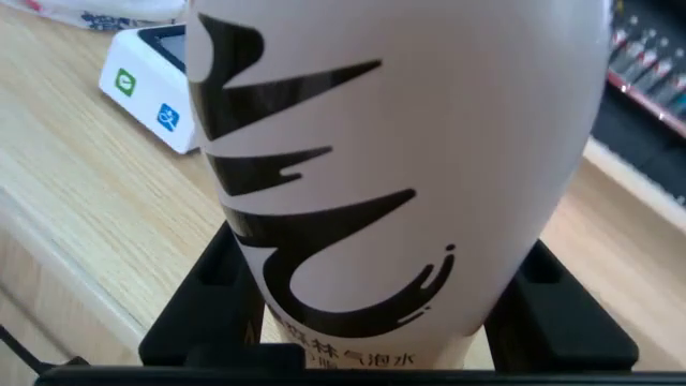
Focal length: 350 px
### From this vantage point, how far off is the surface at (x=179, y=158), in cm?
29.2 centimetres.

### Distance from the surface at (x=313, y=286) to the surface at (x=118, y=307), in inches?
Approximately 7.0 inches.

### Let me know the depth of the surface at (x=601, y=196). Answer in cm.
I'd say 50.0 centimetres.

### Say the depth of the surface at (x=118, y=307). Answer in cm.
Looks like 19.3 centimetres.

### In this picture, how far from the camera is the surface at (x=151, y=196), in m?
Depth: 0.252 metres.

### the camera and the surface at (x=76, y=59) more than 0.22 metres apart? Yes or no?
yes

